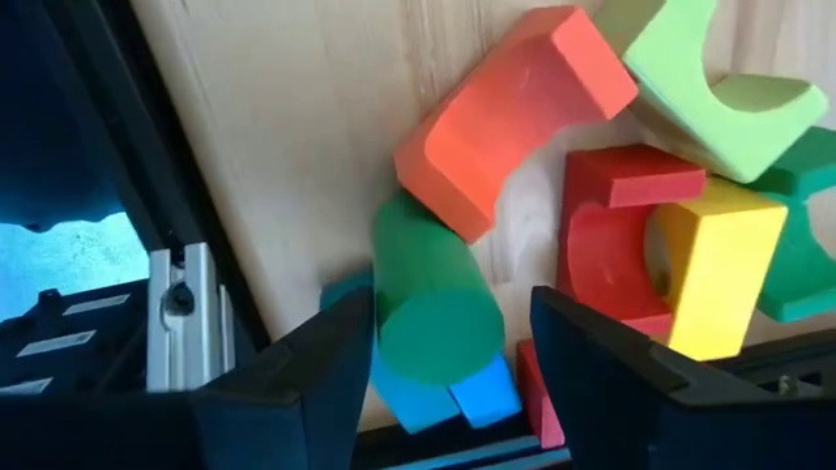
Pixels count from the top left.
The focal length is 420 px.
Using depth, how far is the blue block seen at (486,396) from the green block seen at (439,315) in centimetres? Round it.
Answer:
9 centimetres
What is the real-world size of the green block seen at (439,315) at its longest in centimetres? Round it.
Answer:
5 centimetres
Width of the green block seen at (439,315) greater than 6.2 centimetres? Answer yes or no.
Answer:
no
